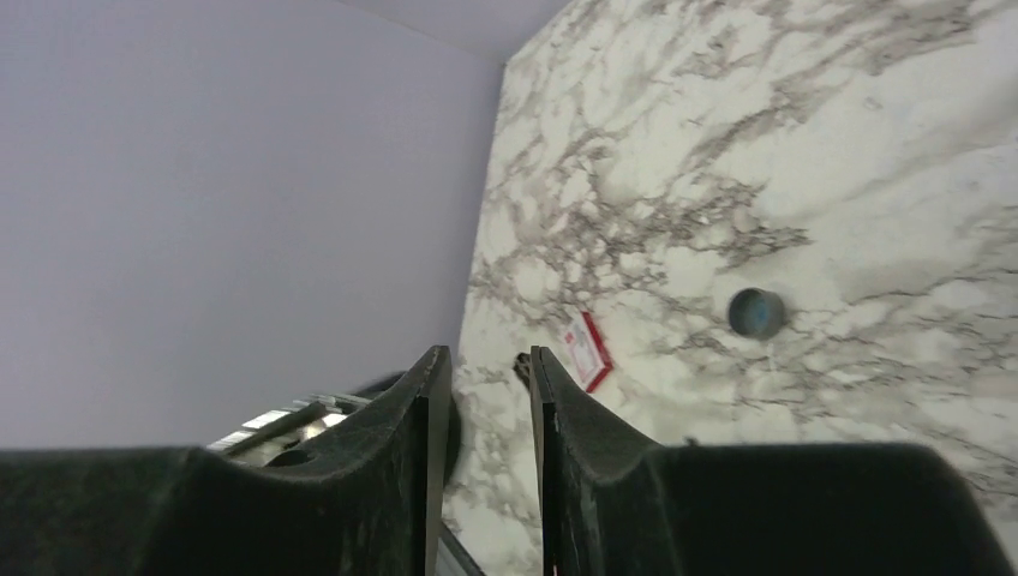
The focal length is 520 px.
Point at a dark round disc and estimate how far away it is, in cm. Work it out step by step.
Pixel: (756, 312)
Edges: (729, 307), (786, 321)
Size in pixels = √((786 − 729)² + (321 − 307)²) = 59 px
Physical size ≈ 3.5 cm
Distance = focal length × physical size / size in pixels = 520 × 3.5 / 59 = 30.8 cm
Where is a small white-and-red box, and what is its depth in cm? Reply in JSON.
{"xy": [588, 351], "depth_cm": 48.4}
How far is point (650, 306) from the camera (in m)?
0.434
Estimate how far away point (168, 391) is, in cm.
67.2
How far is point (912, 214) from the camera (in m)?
0.267
